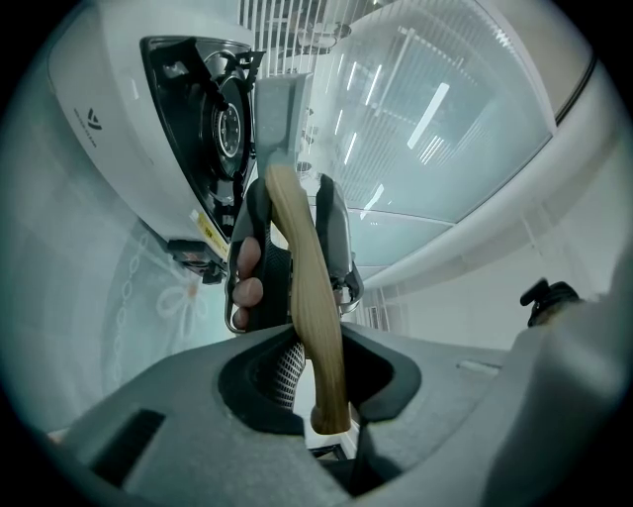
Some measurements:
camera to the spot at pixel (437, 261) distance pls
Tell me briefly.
191.3 centimetres, roughly.
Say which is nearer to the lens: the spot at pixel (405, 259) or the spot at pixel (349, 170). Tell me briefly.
The closer one is the spot at pixel (349, 170).
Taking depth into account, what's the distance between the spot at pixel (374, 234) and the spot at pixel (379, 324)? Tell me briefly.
It comes to 297.1 centimetres.
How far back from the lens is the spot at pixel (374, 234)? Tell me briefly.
I'd say 112.6 centimetres.
